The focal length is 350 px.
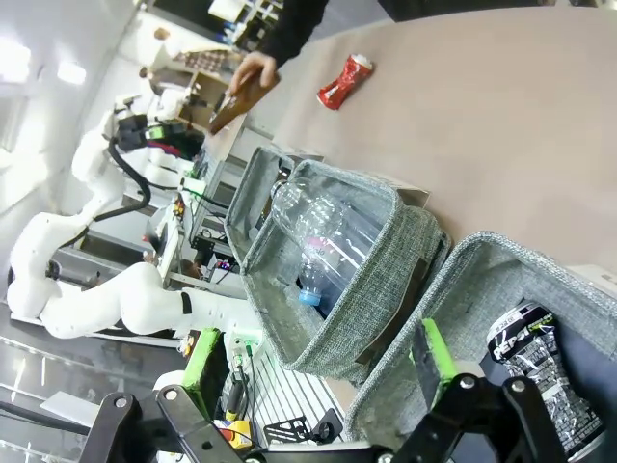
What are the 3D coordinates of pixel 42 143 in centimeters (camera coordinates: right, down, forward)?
(-297.5, -107.5, 301.3)

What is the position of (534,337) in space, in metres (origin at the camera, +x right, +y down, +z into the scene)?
(0.167, 0.072, 0.216)

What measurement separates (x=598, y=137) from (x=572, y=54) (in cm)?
11.5

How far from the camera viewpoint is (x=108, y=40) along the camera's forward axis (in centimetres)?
341.7

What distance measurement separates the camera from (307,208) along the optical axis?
596mm

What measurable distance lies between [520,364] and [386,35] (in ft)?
2.13

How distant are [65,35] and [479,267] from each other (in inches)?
163.81

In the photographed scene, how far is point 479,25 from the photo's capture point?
0.40 m

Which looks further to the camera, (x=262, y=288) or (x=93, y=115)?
(x=93, y=115)

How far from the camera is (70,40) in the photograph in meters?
2.72

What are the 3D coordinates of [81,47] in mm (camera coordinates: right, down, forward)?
(-2593, -2184, 2963)

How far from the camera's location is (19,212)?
291.5cm

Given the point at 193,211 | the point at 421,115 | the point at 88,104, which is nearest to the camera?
the point at 421,115

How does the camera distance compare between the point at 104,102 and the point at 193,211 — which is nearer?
the point at 193,211

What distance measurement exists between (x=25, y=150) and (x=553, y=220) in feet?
13.63

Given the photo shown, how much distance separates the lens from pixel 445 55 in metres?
0.45

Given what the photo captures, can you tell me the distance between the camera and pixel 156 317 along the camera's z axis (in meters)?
0.79

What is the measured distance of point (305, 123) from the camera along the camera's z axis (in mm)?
816

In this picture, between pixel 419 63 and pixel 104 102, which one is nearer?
pixel 419 63

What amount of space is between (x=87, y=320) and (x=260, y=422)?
1.692 feet

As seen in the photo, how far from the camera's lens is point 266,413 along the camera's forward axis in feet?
2.69

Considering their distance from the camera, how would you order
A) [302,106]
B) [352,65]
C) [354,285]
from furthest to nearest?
[302,106], [352,65], [354,285]

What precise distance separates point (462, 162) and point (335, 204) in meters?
0.24
